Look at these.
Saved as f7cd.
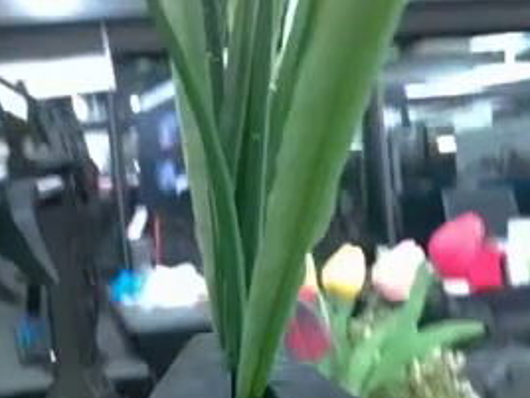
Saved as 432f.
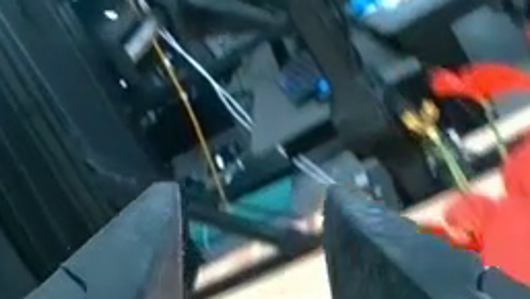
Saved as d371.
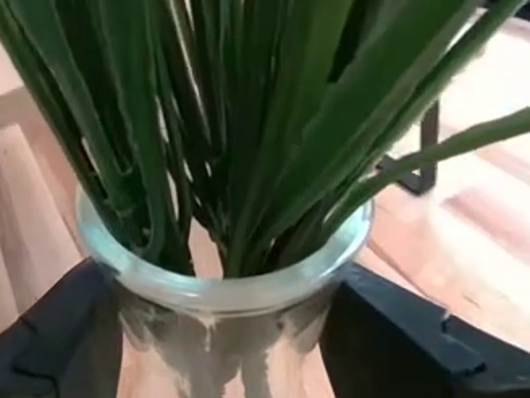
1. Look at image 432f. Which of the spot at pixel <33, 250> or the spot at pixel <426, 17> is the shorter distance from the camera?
the spot at pixel <426, 17>
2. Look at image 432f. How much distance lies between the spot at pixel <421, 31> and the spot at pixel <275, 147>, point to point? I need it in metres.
About 0.34m, straight-line.
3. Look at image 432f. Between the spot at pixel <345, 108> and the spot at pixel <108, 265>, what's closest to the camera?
The spot at pixel <108, 265>, it seems.
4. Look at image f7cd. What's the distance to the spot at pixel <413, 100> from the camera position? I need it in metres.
It's about 4.13m away.
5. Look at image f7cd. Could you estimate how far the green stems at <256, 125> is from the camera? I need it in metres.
It's 0.10m away.
